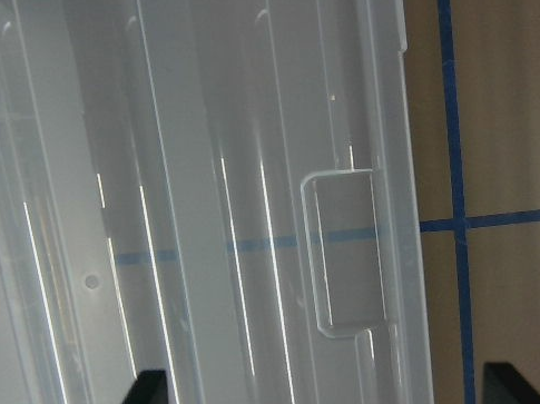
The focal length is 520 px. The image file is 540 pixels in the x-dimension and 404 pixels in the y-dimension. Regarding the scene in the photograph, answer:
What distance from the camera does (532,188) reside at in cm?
42.6

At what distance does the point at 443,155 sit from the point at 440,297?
0.409 feet

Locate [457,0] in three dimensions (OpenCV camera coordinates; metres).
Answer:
(0.148, -0.160, 0.403)

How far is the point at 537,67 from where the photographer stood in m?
0.41

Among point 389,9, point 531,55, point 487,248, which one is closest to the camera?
point 389,9

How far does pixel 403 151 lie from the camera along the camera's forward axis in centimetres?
25.1

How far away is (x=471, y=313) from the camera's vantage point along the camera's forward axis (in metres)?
0.45

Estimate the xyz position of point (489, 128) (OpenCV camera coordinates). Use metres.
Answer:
(0.180, -0.060, 0.420)

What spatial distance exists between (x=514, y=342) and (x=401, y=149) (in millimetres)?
292

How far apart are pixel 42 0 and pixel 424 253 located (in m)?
0.36

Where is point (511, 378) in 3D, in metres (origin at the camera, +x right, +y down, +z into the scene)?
(0.062, 0.045, 0.132)

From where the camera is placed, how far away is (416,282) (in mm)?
256

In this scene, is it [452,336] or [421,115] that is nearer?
[421,115]

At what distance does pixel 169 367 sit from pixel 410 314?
247mm

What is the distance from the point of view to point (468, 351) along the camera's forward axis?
45.6cm

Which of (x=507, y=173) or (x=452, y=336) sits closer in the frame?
(x=507, y=173)

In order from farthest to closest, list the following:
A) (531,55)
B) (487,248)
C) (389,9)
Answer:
(487,248)
(531,55)
(389,9)

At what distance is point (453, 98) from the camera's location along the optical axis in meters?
0.42

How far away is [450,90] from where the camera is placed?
41.6 cm

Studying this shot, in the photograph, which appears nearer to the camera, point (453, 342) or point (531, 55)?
point (531, 55)

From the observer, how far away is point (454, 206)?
43.4 cm

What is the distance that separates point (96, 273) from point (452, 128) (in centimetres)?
31.1

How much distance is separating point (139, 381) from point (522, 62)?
1.287 feet
